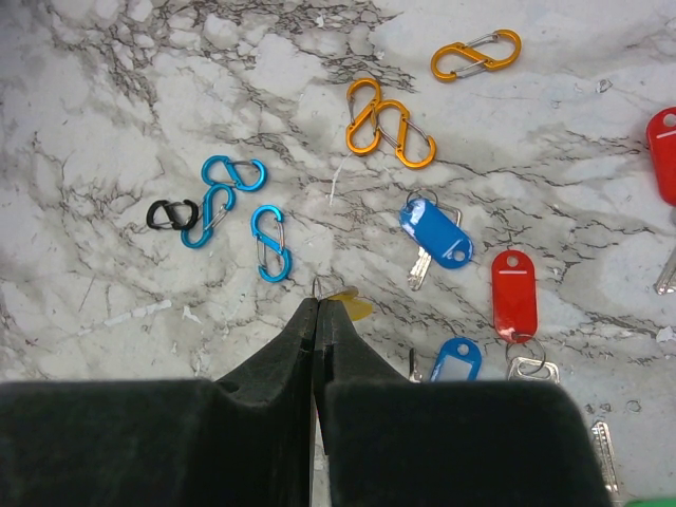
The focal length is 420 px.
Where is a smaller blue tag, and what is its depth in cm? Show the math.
Pixel: (453, 356)
Edge pixels: (436, 359), (482, 359)
Apparent size = 482 - 436 = 46 px
Actual size ≈ 2.4 cm
Distance = focal length * actual size / apparent size = 420 * 2.4 / 46 = 21.9 cm
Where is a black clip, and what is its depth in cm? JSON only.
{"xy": [171, 214], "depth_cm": 29.8}
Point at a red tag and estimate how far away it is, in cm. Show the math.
Pixel: (513, 293)
Edge pixels: (511, 249), (516, 342)
Apparent size = sqrt((516 - 511)^2 + (342 - 249)^2) = 93 px
Actual size ≈ 4.9 cm
Distance = focal length * actual size / apparent size = 420 * 4.9 / 93 = 22.1 cm
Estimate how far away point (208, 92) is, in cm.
31.1
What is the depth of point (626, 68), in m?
0.220
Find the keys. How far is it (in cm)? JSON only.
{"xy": [434, 235], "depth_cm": 23.4}
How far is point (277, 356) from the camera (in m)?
0.091
